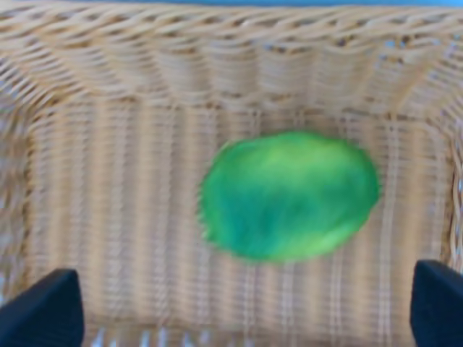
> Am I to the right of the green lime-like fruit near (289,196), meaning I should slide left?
No.
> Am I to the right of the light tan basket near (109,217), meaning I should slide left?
Yes.
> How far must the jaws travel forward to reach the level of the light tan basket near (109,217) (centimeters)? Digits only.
12.6
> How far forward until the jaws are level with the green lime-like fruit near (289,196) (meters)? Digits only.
0.082
